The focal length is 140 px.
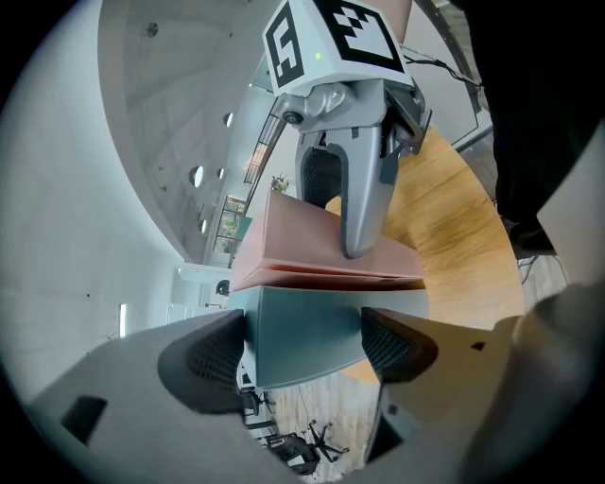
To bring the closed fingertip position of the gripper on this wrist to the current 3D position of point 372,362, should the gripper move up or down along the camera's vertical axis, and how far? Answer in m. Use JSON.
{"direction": "down", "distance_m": 0.018}

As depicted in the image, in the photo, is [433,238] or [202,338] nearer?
[202,338]

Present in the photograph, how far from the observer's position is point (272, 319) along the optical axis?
65 millimetres

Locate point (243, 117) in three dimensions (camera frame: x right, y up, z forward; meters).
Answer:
(-2.161, 4.594, 4.120)

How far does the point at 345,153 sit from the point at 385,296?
4.82 inches

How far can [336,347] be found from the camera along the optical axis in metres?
0.076

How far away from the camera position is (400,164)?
0.308 metres

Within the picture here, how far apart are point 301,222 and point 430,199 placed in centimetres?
32.3

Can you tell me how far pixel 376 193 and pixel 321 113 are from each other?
73 millimetres

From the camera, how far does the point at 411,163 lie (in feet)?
0.916

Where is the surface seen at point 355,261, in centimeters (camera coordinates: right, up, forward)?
(4.1, -1.6, 10.3)

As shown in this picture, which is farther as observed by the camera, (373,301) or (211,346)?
(373,301)

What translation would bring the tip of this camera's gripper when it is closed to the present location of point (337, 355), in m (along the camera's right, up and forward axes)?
(0.015, -0.020, -0.036)

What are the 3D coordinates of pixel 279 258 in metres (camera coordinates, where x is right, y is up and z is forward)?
(-0.011, -0.009, 0.073)

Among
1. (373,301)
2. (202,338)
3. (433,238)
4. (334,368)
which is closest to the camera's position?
(202,338)

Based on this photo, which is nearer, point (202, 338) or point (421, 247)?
point (202, 338)

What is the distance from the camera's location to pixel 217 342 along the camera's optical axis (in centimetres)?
5.1

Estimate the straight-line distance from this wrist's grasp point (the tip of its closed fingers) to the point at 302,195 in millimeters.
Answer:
113

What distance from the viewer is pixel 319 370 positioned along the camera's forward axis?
6.6 centimetres

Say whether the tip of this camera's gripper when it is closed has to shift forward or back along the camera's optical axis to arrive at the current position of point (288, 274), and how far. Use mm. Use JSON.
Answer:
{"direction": "back", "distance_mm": 27}

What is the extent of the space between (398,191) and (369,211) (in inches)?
12.62

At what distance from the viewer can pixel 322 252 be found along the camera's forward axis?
93mm

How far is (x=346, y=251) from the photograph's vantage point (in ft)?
0.339

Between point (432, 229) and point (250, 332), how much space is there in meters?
0.347

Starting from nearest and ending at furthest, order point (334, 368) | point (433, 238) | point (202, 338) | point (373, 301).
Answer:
point (202, 338), point (334, 368), point (373, 301), point (433, 238)

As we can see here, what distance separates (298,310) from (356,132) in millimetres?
114

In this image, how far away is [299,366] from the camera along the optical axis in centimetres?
6.1
